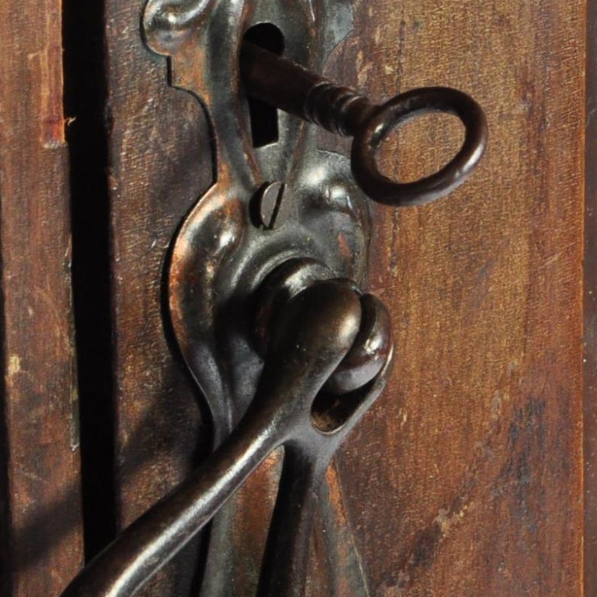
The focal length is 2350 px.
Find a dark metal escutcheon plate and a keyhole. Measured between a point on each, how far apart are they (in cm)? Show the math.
Dark metal escutcheon plate: at (256, 237), depth ≈ 29.3 cm
Keyhole: at (255, 107), depth ≈ 29.9 cm
Difference in the image plane ≈ 1.7 cm
Depth difference = 29.9 - 29.3 = 0.6 cm
Distance = √(difference in the image plane² + depth difference²) = √(1.7² + 0.6²) = 1.8 cm
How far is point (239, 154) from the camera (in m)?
0.290
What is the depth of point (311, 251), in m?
0.298
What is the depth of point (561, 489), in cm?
33.7
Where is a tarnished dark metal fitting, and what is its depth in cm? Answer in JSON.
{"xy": [255, 349], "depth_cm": 29.1}
